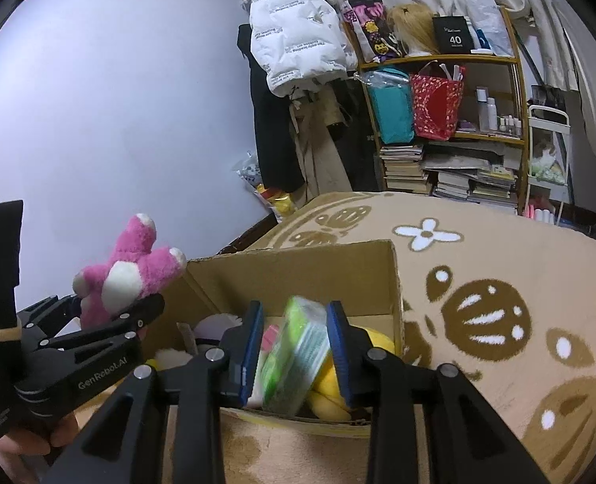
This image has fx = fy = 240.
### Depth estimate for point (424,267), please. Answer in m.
0.305 m

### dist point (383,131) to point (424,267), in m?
0.832 m

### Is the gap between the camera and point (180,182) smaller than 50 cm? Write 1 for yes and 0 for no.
0

